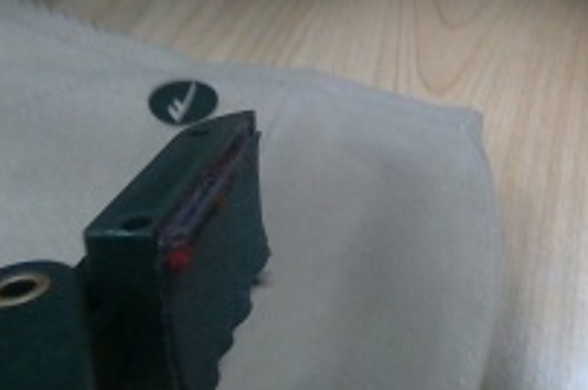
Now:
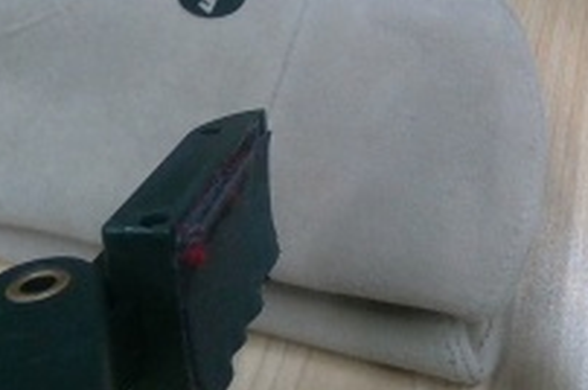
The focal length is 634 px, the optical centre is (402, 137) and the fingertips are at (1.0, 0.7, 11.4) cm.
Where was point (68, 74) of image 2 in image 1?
[26, 165]
